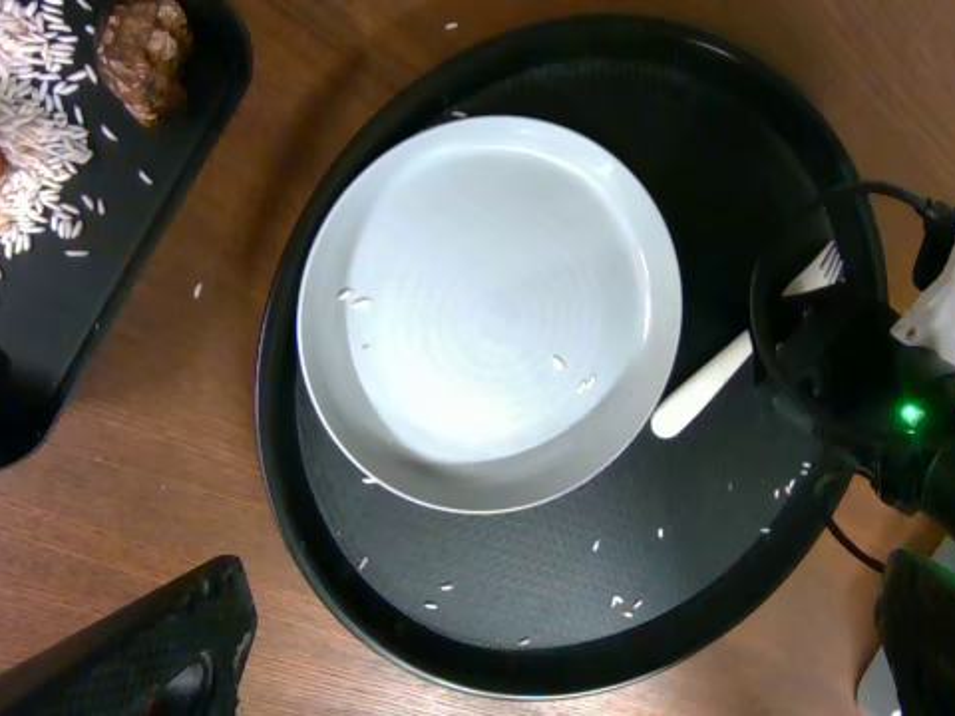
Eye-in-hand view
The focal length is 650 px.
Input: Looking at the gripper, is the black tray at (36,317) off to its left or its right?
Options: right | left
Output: left
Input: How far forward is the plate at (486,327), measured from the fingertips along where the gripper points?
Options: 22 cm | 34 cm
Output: 22 cm
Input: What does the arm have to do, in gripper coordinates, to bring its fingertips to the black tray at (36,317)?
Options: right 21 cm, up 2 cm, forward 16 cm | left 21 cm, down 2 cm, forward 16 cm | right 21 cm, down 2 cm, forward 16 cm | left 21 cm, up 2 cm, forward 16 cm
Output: left 21 cm, down 2 cm, forward 16 cm
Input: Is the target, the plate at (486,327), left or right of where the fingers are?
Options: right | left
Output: left
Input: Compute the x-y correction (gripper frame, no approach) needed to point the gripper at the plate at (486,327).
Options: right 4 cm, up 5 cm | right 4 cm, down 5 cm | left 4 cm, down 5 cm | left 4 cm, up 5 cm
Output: left 4 cm, down 5 cm
